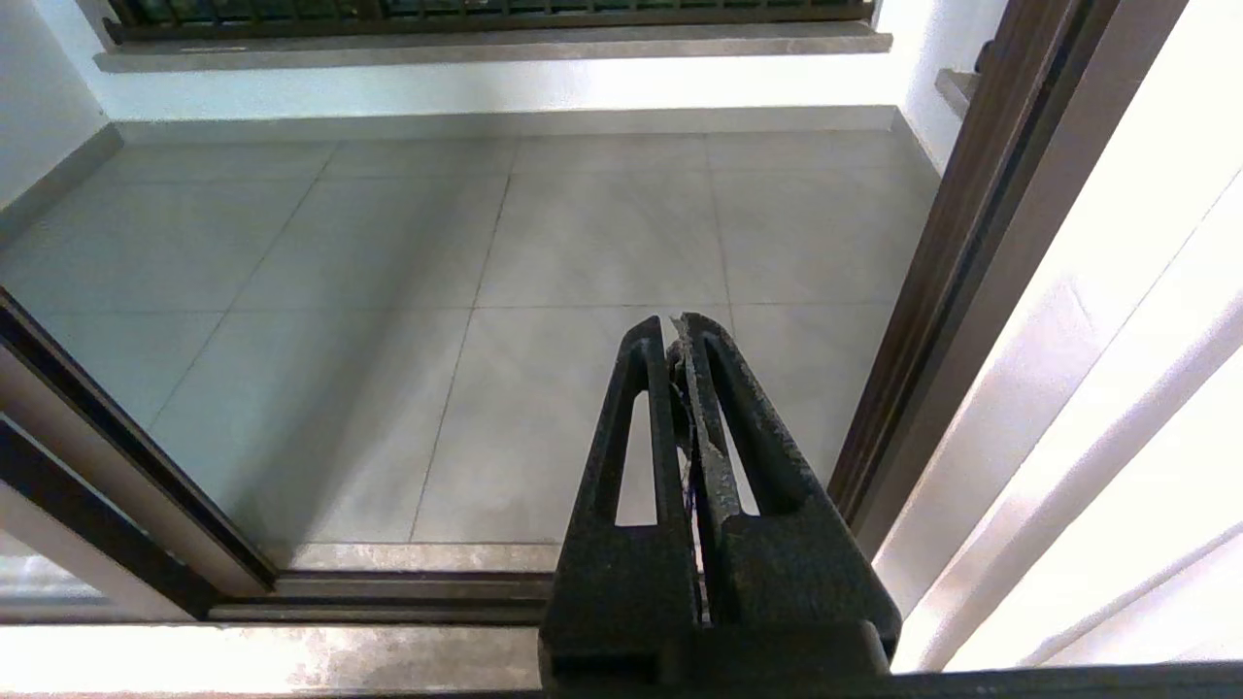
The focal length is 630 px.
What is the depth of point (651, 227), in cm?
166.6
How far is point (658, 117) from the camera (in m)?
2.04
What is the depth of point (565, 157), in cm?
190.6
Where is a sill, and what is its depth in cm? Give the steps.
Location: (796, 37)
Endpoints: (94, 57), (891, 36)
Size in the image = √((891 - 94)² + (57 - 36)²) = 797 px
Physical size ≈ 242.2 cm
Depth = focal length · physical size / size in the image = 630 · 242.2 / 797 = 191.5 cm
